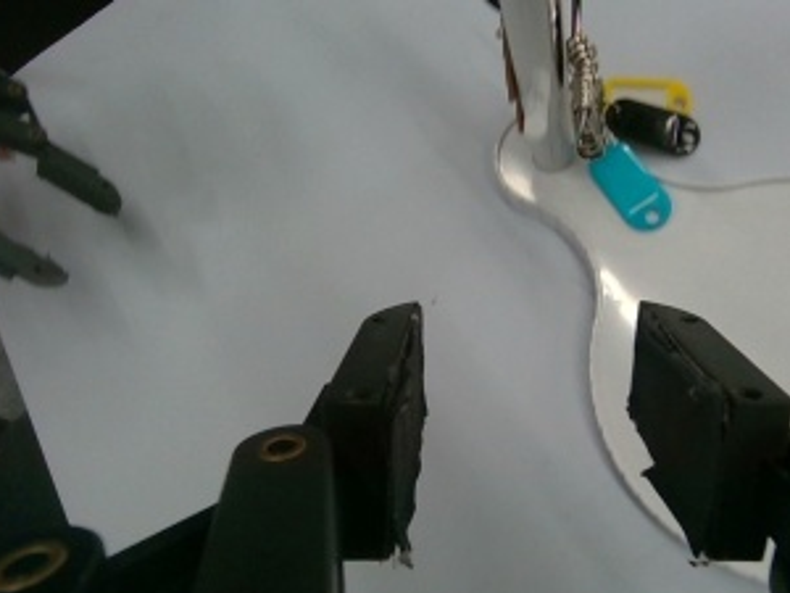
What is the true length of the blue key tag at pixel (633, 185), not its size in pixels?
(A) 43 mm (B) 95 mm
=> A
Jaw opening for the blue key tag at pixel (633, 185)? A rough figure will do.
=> 22 mm.
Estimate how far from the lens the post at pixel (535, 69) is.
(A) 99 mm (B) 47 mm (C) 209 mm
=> C
